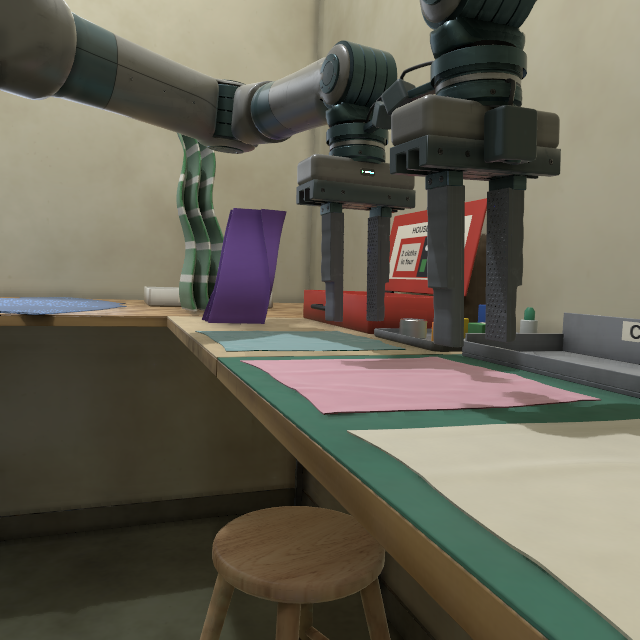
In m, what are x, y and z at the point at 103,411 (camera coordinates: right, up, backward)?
(-0.743, -0.314, -1.921)

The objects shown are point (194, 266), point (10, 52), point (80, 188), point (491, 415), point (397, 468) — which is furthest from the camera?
point (80, 188)

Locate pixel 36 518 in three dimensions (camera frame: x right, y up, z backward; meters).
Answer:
(-0.944, -0.661, -1.866)

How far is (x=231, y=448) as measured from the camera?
2.088 metres

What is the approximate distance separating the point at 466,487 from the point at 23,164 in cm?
191.2

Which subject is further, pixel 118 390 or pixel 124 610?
pixel 118 390

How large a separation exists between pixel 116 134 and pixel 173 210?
0.991ft

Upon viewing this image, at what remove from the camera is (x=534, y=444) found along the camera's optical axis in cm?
33.3

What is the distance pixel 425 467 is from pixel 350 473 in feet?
0.124

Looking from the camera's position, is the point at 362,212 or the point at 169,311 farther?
the point at 362,212

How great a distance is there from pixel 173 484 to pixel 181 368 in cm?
42.3

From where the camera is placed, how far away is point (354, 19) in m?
1.760

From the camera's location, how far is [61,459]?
74.30 inches

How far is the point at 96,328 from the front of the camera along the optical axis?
6.207ft

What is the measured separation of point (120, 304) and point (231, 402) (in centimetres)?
63.1

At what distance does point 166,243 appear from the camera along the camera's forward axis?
1948 mm

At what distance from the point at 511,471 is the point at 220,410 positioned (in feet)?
6.098

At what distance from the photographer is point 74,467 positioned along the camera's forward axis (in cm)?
190.3

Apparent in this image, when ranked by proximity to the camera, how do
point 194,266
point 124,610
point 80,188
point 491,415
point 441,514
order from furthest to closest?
1. point 80,188
2. point 124,610
3. point 194,266
4. point 491,415
5. point 441,514

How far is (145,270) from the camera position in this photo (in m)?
1.931

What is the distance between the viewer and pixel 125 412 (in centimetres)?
194.6

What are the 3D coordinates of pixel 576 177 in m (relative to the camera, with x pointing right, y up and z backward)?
(0.416, 0.231, -0.909)
